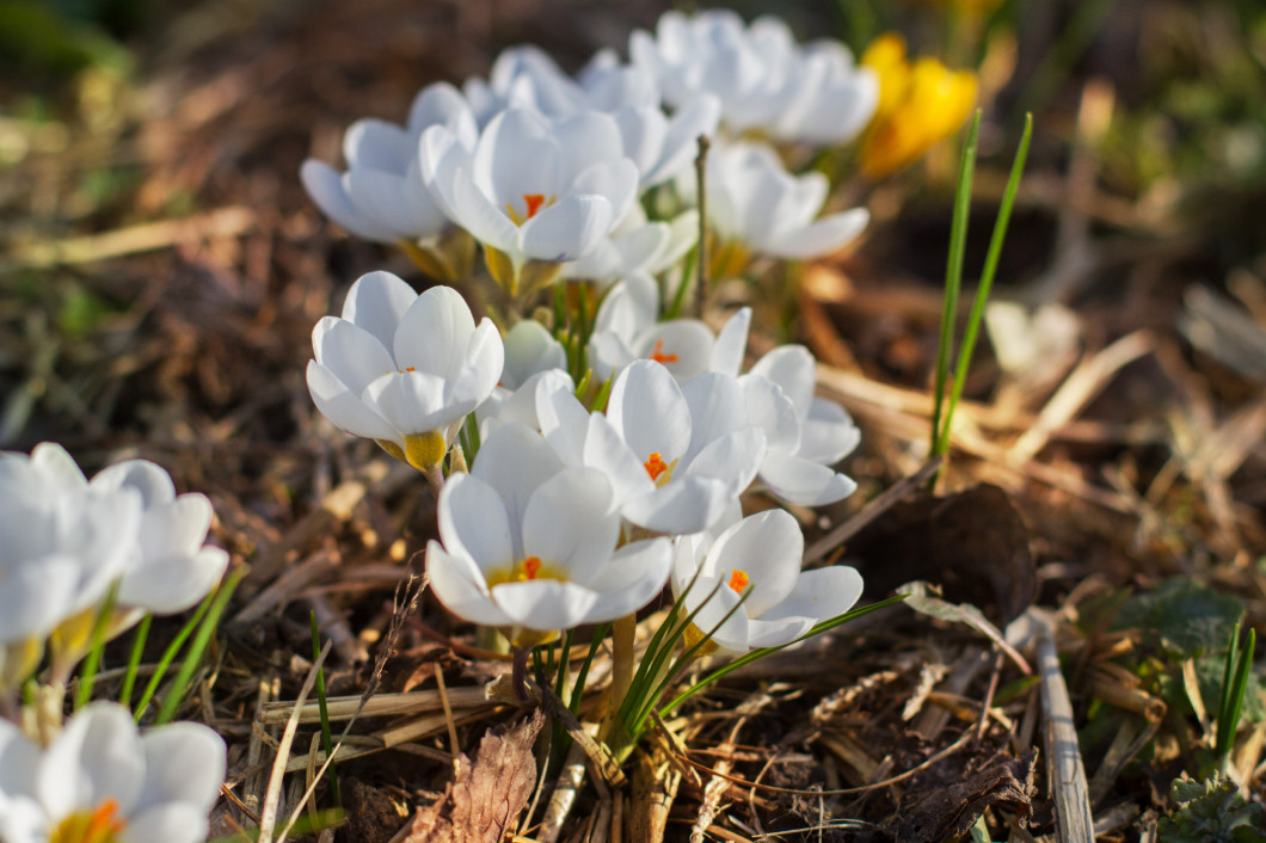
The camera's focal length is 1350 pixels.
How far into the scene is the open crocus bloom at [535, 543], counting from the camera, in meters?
Its depth is about 0.26 meters.

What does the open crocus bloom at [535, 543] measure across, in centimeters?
That'd be about 4 centimeters.

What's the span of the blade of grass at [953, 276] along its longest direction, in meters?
Around 0.09 meters, longest side.

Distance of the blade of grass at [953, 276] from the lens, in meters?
The depth is 0.32 meters.

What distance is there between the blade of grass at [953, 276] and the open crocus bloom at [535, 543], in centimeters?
Just about 13 centimeters.

